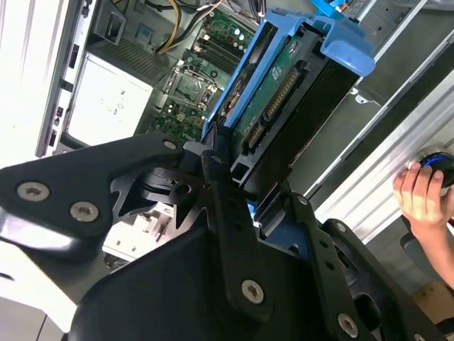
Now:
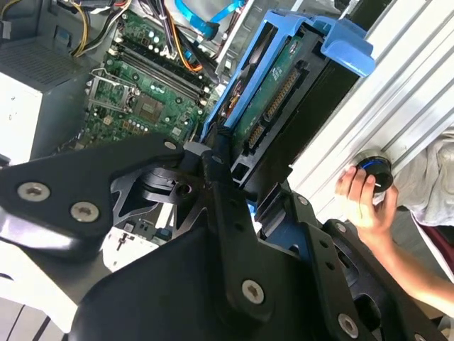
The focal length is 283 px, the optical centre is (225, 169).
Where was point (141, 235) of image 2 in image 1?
hidden
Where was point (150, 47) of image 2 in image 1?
[235, 44]
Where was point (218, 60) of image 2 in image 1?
hidden
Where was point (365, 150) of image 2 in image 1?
[427, 147]
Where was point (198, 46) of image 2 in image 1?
hidden
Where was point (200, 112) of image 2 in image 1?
hidden
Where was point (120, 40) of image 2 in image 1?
[208, 37]
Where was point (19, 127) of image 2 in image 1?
[122, 121]
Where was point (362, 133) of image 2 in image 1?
[426, 130]
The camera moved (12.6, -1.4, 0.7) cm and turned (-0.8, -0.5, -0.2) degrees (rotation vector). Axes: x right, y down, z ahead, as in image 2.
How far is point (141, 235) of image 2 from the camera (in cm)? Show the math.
Match in image 1: hidden, so can't triangulate
Depth by eye ≈ 41.0 cm
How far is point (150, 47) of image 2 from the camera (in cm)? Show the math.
Match in image 1: (235, 44)
Lens distortion: small
Corrected for the turn = (235, 44) rotated by (0.8, 0.5, 0.2) degrees = (238, 39)
Parallax in x = 238 − 150 = 88 px
Pixels from centre = 238 − 225 = 13 px
Depth = (focal length × move right − pixels from centre × move ahead) / parallax = (283 × 12.6 − 13 × 0.7) / 88 = (3565.8 − 9.1) / 88 = 3556.7 / 88 = 40.4 cm
